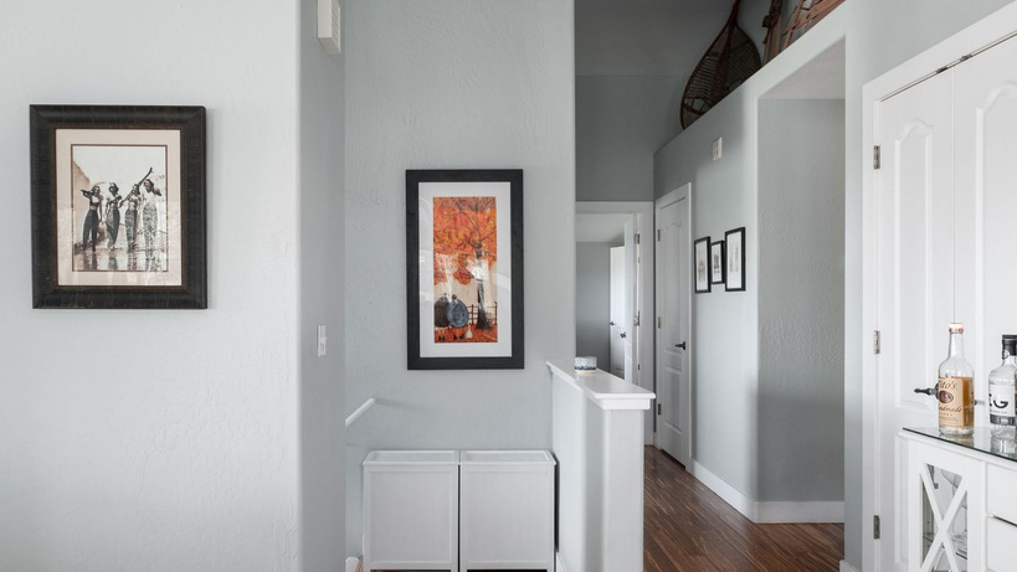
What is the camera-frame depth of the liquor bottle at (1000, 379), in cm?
181.4
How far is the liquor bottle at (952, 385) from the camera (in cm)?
192.4
